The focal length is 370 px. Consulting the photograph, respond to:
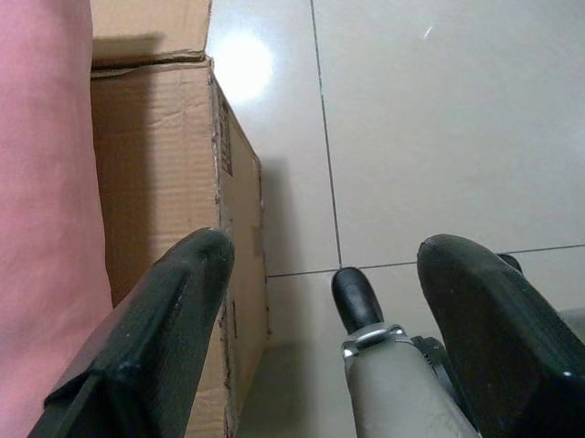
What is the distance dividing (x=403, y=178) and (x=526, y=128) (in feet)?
0.79

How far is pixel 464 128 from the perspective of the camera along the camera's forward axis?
0.67 metres

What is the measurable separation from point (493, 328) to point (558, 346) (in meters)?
0.01

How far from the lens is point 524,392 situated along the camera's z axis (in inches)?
2.43

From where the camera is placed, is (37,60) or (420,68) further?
(420,68)

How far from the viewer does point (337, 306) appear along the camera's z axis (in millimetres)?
623

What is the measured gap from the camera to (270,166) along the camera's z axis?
681 millimetres

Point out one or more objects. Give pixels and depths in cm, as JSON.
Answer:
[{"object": "brown corrugated cardboard box", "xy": [161, 183], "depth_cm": 30.4}]

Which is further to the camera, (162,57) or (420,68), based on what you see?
(420,68)

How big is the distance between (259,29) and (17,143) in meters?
0.59

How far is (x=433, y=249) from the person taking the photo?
97 mm

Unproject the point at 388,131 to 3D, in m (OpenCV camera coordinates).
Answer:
(0.172, -0.160, 0.673)

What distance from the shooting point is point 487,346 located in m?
0.07

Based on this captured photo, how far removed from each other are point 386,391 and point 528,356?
0.723ft

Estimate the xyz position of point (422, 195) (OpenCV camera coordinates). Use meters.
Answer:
(0.233, -0.043, 0.667)

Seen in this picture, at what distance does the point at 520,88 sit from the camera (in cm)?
66.6

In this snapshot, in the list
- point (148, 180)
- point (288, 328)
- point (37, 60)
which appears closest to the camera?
point (37, 60)

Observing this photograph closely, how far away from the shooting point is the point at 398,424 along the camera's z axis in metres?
0.22
